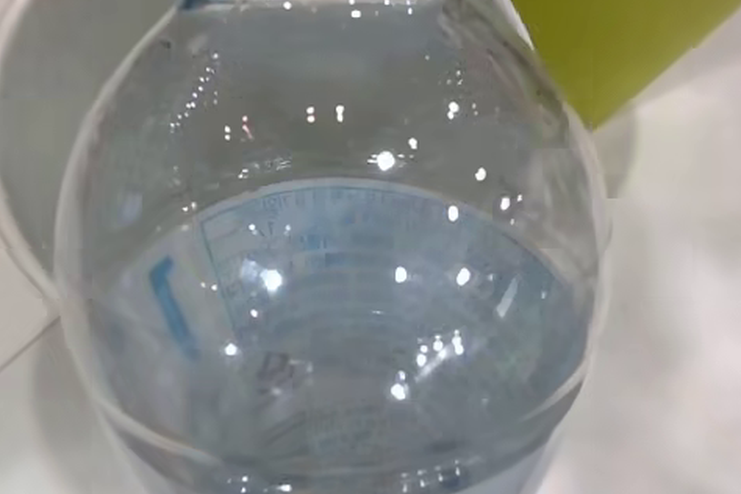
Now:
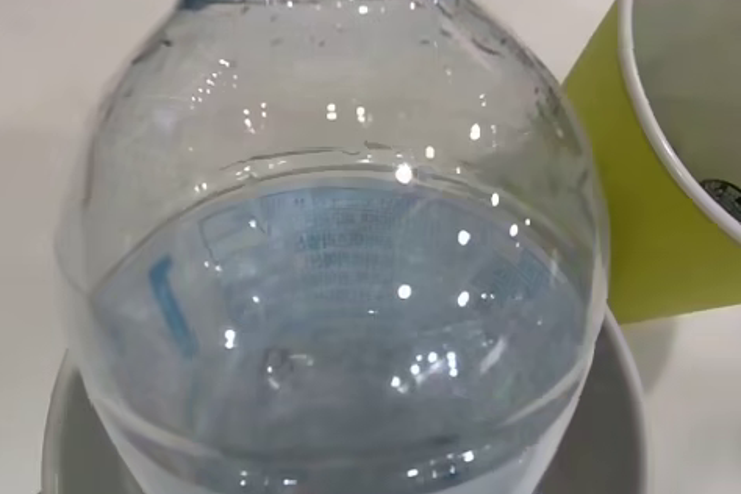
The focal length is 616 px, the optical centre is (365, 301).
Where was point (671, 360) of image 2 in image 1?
[633, 165]
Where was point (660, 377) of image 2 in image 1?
[623, 182]
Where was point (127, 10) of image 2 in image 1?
out of view
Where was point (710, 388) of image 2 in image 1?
[675, 188]
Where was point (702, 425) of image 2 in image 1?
[670, 224]
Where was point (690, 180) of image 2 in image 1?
out of view
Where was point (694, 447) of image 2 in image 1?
[664, 244]
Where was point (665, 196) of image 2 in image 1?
out of view
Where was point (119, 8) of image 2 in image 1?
out of view
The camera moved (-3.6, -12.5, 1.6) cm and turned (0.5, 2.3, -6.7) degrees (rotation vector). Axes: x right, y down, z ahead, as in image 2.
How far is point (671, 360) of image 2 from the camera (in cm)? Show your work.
In image 1: (633, 165)
Lens distortion: small
Without the rotation = (633, 165) rotated by (-0.5, -2.3, 6.7) degrees = (617, 203)
Disparity in y = 203 − 360 = -157 px
Pixels from centre = 203 − 301 = -98 px
Depth = (focal length × move down − pixels from centre × move ahead) / disparity = (616 × (-12.5) − (-98) × 1.6) / (-157) = (-7700 − (-156.8)) / (-157) = -7543.2 / (-157) = 48.0 cm
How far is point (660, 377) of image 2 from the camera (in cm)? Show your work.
In image 1: (623, 182)
Lens distortion: small
Without the rotation = (623, 182) rotated by (-0.5, -2.3, 6.7) degrees = (606, 218)
Disparity in y = 218 − 377 = -159 px
Pixels from centre = 218 − 301 = -83 px
Depth = (focal length × move down − pixels from centre × move ahead) / disparity = (616 × (-12.5) − (-83) × 1.6) / (-159) = (-7700 − (-132.8)) / (-159) = -7567.2 / (-159) = 47.6 cm
